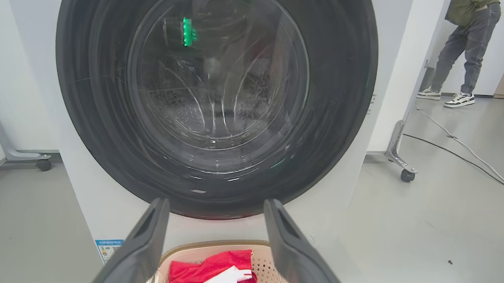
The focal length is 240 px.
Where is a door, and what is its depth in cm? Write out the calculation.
Position in the image: (93, 116)
Edge pixels: (66, 107), (368, 107)
Span in the image = 368 − 66 = 302 px
Physical span ≈ 44.9 cm
Distance from the camera = focal length × physical span ÷ span in the image = 240 × 44.9 ÷ 302 = 35.7 cm
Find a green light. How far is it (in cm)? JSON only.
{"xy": [186, 32], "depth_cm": 36.3}
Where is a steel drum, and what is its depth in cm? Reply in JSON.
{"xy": [221, 107], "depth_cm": 43.5}
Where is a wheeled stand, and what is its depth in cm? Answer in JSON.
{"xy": [407, 170], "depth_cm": 98.3}
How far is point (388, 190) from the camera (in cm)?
93.1
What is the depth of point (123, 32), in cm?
33.3
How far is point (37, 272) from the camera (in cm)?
61.0
